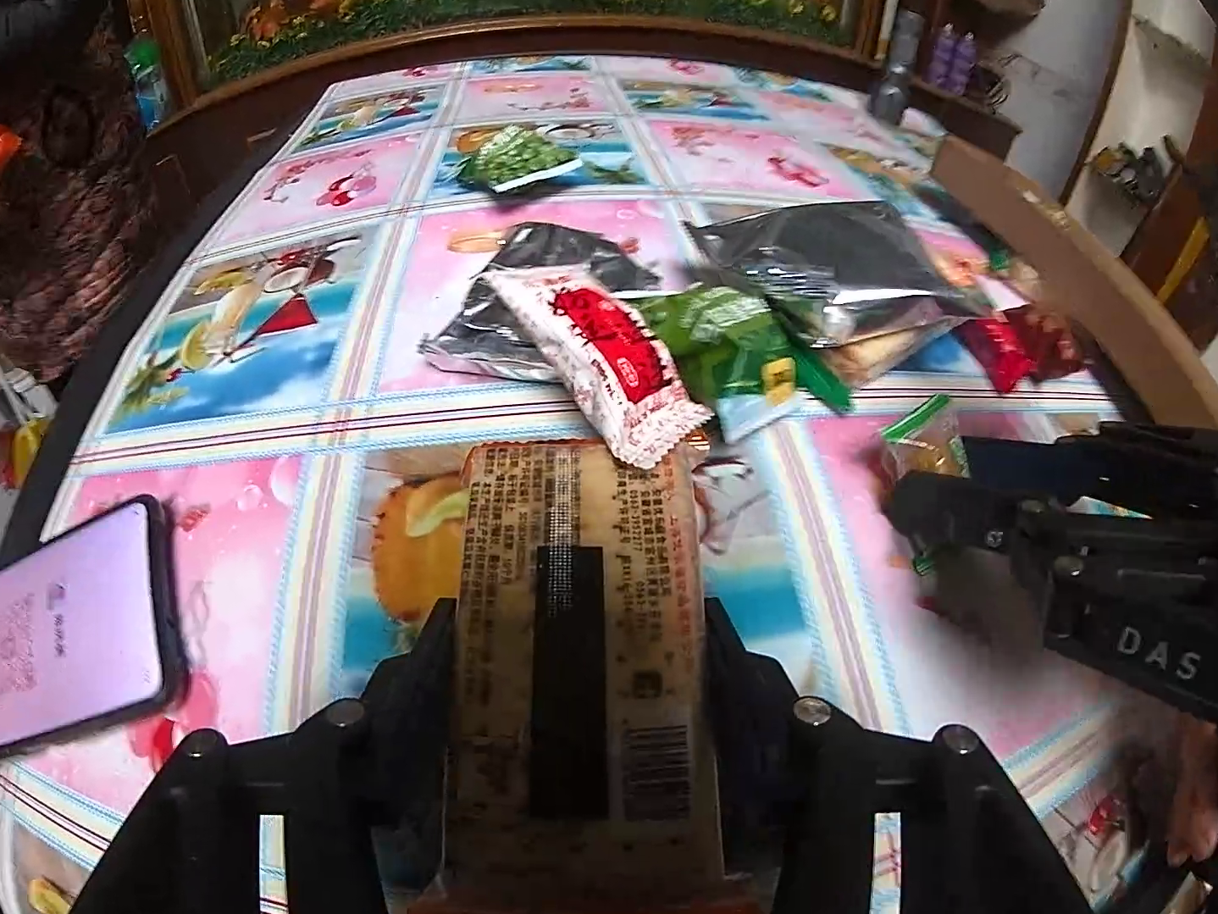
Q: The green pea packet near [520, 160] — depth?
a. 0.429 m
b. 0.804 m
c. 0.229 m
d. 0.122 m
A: c.
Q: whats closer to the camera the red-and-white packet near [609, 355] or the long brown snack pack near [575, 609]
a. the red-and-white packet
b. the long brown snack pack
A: b.
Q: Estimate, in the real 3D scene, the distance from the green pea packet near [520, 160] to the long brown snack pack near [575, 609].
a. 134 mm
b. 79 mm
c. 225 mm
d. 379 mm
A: c.
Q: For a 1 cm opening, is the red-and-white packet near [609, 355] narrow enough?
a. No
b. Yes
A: a.
